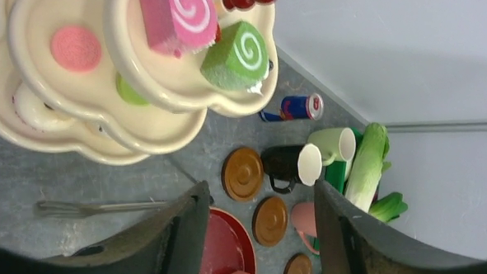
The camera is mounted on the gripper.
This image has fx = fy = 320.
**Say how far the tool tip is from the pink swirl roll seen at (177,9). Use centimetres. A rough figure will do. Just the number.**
15

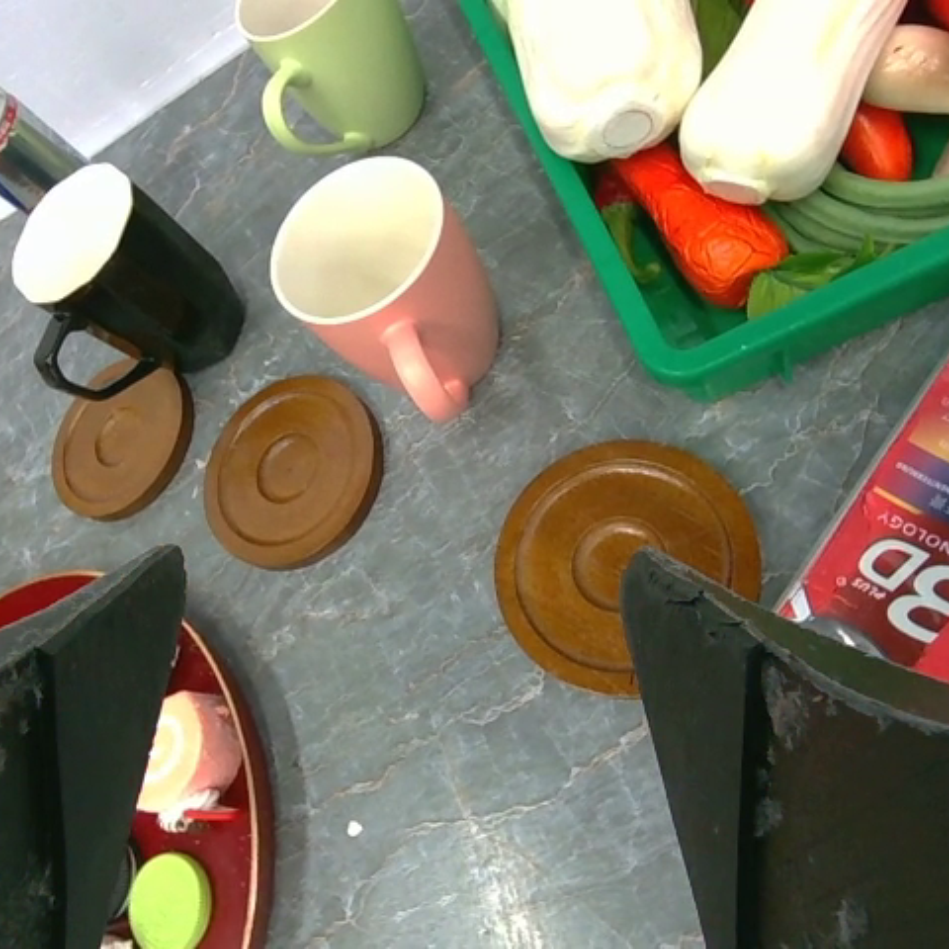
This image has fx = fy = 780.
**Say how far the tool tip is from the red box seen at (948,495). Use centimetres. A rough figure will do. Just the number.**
21

